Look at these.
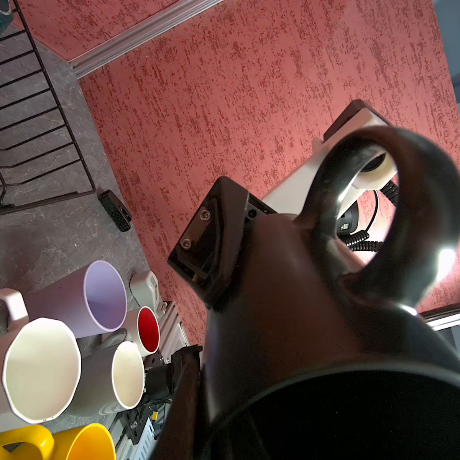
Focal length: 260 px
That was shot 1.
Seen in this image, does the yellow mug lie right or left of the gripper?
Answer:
left
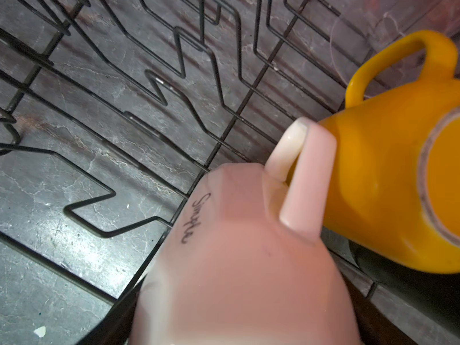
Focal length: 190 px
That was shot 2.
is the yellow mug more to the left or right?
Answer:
right
